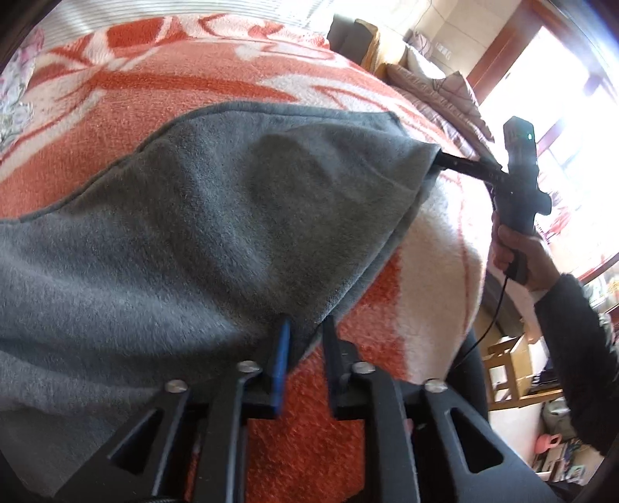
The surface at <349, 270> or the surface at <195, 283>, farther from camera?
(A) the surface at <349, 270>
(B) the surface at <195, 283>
(A) the surface at <349, 270>

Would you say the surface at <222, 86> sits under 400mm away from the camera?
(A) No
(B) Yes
(B) Yes

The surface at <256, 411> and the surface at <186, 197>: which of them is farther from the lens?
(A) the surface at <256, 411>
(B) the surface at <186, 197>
(B) the surface at <186, 197>

